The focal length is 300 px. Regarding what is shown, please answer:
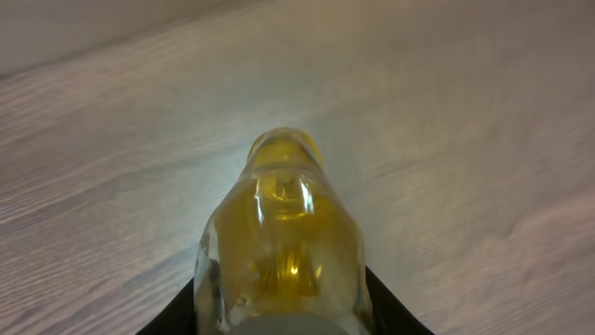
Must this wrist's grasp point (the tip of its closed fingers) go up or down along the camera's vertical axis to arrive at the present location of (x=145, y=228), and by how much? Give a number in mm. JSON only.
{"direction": "down", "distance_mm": 33}

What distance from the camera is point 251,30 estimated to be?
0.367 metres

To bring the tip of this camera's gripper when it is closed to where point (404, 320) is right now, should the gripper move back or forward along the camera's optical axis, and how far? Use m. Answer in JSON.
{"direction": "back", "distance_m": 0.035}

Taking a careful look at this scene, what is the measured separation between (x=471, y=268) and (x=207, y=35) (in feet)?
1.349

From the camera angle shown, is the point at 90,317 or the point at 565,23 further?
the point at 565,23

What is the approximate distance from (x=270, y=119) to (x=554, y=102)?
36.0 centimetres

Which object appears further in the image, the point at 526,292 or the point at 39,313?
the point at 526,292

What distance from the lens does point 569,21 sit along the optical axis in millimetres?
398

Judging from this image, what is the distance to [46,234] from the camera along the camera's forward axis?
1.040 ft

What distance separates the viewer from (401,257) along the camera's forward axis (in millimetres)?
337

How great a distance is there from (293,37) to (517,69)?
28.9 centimetres

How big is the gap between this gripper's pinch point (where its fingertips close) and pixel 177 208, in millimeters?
268

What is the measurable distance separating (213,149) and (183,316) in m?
0.294

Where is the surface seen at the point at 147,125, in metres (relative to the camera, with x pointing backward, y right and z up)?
(-0.342, -0.168, 0.046)

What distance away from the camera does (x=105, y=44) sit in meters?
0.351

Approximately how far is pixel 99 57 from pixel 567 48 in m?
0.589

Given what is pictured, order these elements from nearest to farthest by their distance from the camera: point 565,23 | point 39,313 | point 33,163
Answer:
point 39,313 < point 33,163 < point 565,23

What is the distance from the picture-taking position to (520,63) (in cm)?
38.4

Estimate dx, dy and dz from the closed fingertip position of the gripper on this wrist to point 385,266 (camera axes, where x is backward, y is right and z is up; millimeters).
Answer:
(-239, 101, -77)

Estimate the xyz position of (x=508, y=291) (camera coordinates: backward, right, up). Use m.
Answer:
(-0.338, 0.242, -0.142)

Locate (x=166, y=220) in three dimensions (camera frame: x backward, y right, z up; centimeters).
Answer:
(-32.7, -13.9, -5.9)

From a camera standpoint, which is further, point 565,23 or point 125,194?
point 565,23

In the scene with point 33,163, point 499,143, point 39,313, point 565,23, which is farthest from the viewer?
point 565,23

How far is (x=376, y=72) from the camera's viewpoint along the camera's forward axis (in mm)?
369

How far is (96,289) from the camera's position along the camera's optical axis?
1.023ft

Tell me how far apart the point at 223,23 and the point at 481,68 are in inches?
12.88

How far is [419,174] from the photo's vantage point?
1.157 ft
